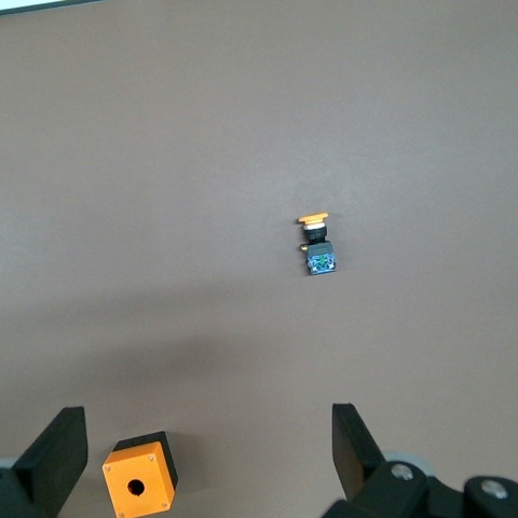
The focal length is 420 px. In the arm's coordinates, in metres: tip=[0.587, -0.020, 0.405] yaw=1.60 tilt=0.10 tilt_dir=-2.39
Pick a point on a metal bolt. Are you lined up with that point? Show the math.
Metal bolt: pixel (491, 488)
Spot straight below the gripper: (245, 291)
Offset right in the picture ≈ 0.072 m
Offset up in the picture ≈ 0.010 m (measured parallel to the ground, though from here the point appears below the landing spot)
Picture right, in the arm's axes = (cos(yaw), sin(yaw)) = (cos(1.60), sin(1.60)) = (-0.029, 1.000)
Picture up, in the arm's axes = (-sin(yaw), cos(yaw)) = (-1.000, -0.029)
Move = offset right × picture right + offset up × picture up = 0.072 × (-0.029, 1.000) + 0.010 × (-1.000, -0.029) = (-0.012, 0.072) m
Goal = tip + move = (0.587, -0.020) + (-0.012, 0.072) = (0.575, 0.052) m
Distance to move = √((-0.012)² + 0.072²) = 0.073 m
Lined up (within 0.02 m)? 0.073 ≥ 0.02, so no
